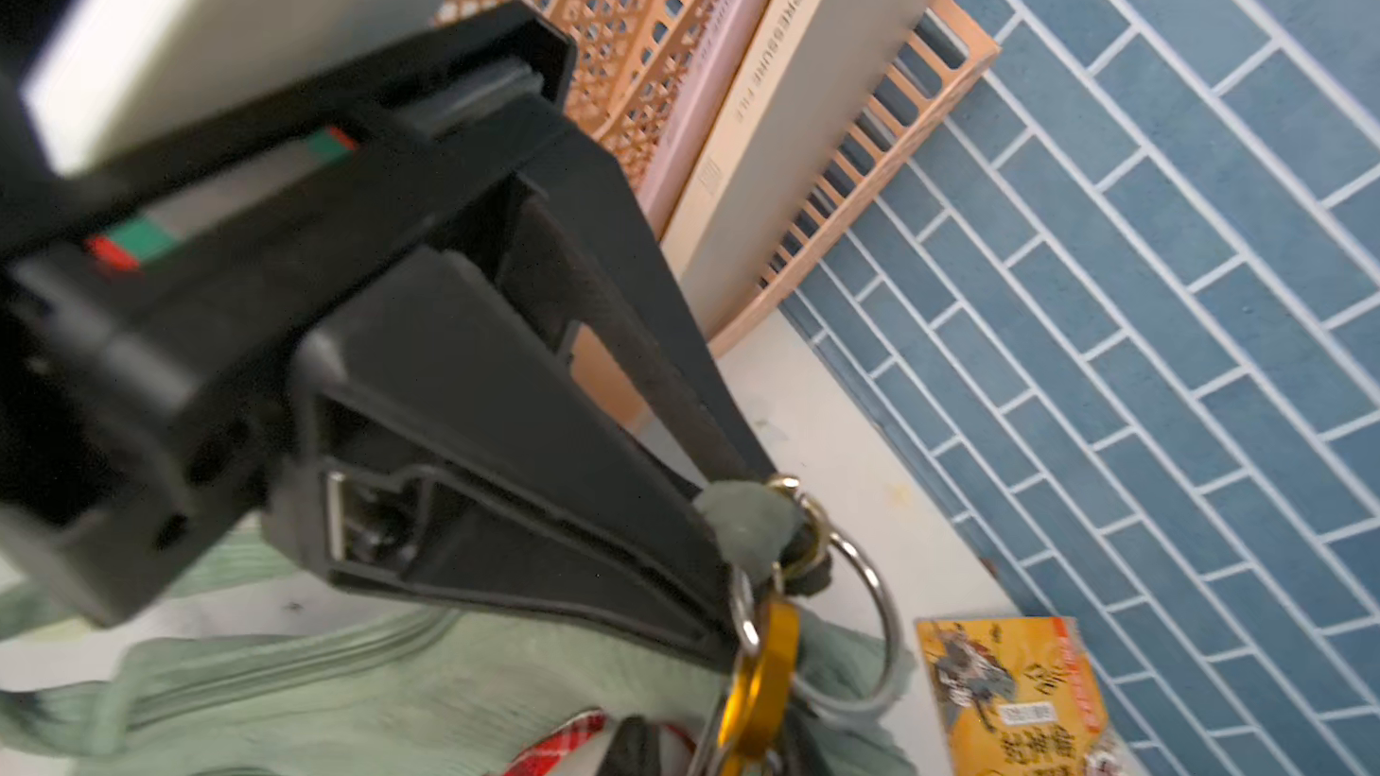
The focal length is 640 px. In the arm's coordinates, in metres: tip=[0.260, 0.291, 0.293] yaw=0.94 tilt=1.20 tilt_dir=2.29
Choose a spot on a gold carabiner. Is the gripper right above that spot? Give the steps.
Gold carabiner: pixel (744, 731)
Where the gripper would land: (698, 739)
Error right in the image: about 0.001 m
Error up in the image: about -0.001 m
Image right, in the arm's axes = (cos(yaw), sin(yaw)) = (cos(0.94), sin(0.94)) = (0.590, 0.808)
Image up, in the arm's axes = (-sin(yaw), cos(yaw)) = (-0.808, 0.590)
Move = error right * image right + error up * image up = 0.001 * (0.590, 0.808) + (-0.001) * (-0.808, 0.590) = (0.001, 0.000) m
Goal = tip + move = (0.260, 0.291) + (0.001, 0.000) = (0.261, 0.291) m
Length of the move = sqrt(0.001^2 + 0.000^2) = 0.001 m
Lined up (within 0.02 m)? 0.001 < 0.02, so yes
